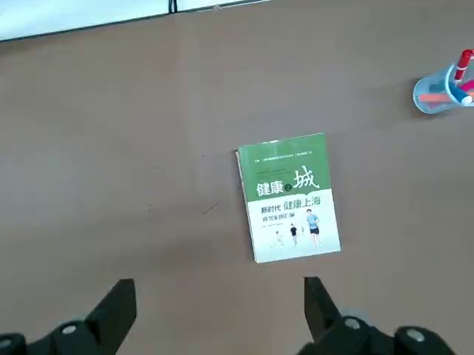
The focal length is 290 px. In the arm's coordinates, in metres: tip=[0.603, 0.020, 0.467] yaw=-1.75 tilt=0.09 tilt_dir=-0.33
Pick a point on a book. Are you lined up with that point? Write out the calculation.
Book: at (285, 177)
Spot straight below the gripper: (232, 198)
Gap right in the picture ≈ 0.108 m
Gap up in the picture ≈ 0.045 m
Picture right, in the arm's axes = (cos(yaw), sin(yaw)) = (cos(-1.75), sin(-1.75)) = (-0.178, -0.984)
Picture up, in the arm's axes = (-sin(yaw), cos(yaw)) = (0.984, -0.178)
Move = gap right × picture right + gap up × picture up = 0.108 × (-0.178, -0.984) + 0.045 × (0.984, -0.178) = (0.025, -0.114) m
New position = tip + move = (0.603, 0.020) + (0.025, -0.114) = (0.628, -0.094) m
Length of the move = √(0.025² + (-0.114)²) = 0.117 m
Lined up (within 0.02 m)? 0.117 ≥ 0.02, so no
